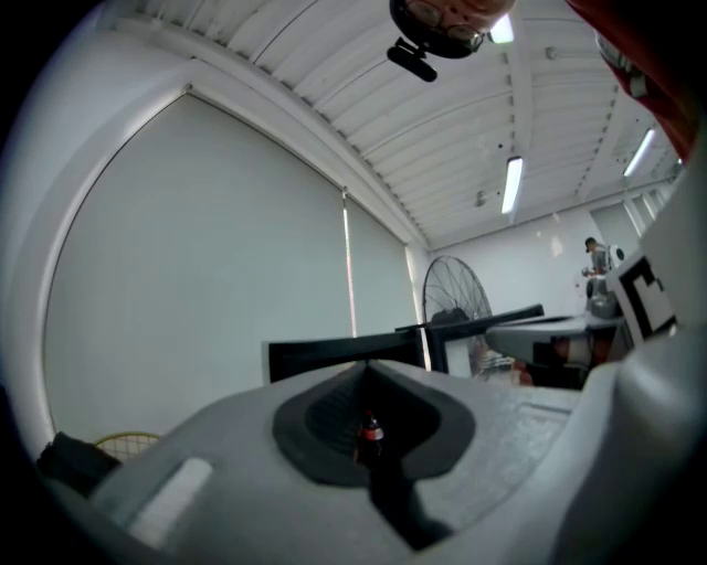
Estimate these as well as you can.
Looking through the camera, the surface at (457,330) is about 39.4 centimeters away.
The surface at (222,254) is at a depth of 69.4 centimeters.
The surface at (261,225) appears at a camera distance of 90.7 centimeters.
